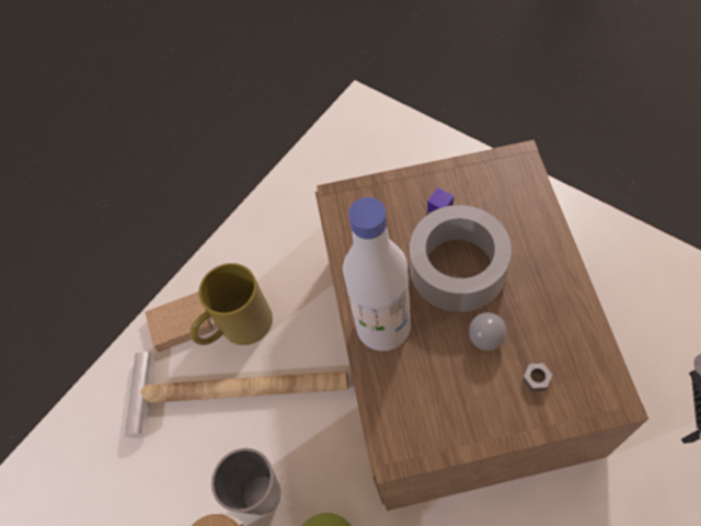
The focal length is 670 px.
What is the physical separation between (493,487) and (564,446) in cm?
15.5

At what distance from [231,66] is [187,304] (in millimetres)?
1541

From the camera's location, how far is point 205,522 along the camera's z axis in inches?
27.39

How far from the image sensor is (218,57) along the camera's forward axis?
2.328 meters

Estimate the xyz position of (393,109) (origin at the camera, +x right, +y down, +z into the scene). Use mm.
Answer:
(73, -259, 1119)

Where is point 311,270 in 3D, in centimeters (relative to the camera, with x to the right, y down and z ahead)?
(-5.7, 1.1, 98.7)

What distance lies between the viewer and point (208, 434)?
2.906 feet

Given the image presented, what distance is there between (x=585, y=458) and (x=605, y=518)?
0.075 metres

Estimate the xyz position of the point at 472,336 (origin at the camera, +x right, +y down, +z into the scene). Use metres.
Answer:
(0.129, 0.078, 0.694)

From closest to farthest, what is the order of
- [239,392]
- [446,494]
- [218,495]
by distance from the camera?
[218,495] < [446,494] < [239,392]

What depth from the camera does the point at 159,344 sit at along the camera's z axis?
36.65 inches

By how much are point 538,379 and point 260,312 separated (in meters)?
0.382

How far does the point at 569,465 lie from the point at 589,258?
30.5 cm

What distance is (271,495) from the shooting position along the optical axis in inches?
30.02

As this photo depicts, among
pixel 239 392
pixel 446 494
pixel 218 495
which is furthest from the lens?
pixel 239 392

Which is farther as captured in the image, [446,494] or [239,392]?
[239,392]

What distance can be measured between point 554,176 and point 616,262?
1074 mm

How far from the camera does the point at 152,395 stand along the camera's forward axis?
2.934 ft

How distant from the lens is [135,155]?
215.5 cm

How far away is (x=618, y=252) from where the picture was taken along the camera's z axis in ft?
3.114

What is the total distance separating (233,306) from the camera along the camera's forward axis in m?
0.967
